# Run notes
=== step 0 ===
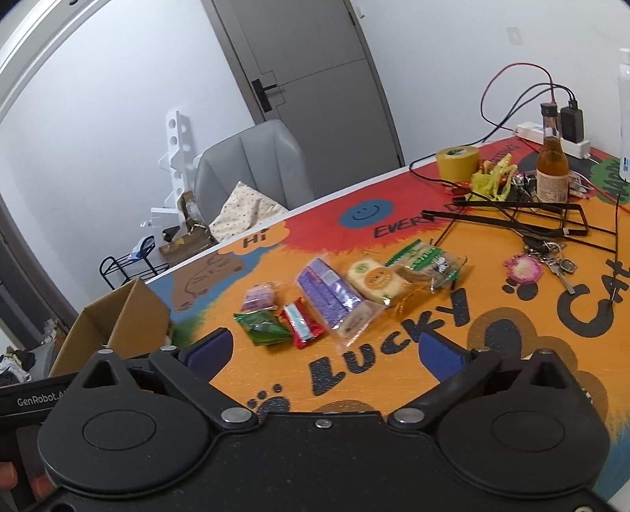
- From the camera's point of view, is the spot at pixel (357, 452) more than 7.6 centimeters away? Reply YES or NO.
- NO
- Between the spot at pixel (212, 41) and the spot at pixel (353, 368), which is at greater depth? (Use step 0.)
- The spot at pixel (212, 41) lies farther out.
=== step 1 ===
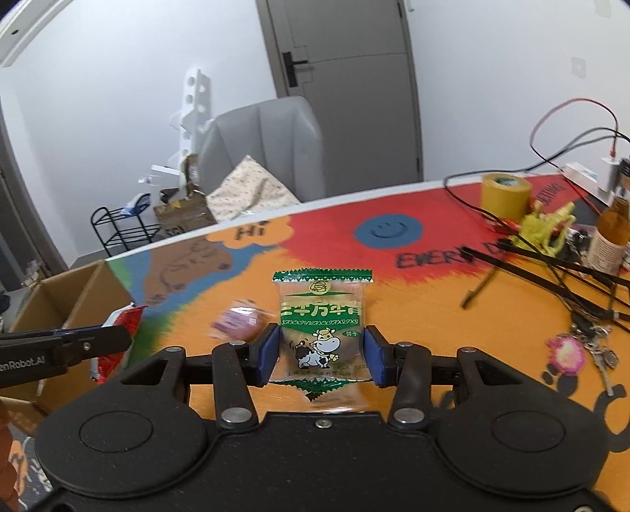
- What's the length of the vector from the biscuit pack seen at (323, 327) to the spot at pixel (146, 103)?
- Around 213.2 centimeters, point to point.
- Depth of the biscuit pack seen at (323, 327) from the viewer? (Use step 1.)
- Estimated at 13.5 centimeters.
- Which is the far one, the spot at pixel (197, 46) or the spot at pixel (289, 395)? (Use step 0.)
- I'd go with the spot at pixel (197, 46).
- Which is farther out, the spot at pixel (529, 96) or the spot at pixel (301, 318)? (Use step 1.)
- The spot at pixel (529, 96), I'd say.
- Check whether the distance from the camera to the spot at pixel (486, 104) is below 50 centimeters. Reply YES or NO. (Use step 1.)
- NO
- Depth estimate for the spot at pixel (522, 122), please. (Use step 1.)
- Looks like 72.9 centimeters.
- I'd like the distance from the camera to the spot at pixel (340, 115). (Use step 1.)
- Its depth is about 172.0 centimeters.
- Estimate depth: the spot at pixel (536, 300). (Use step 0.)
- That's 23.4 centimeters.
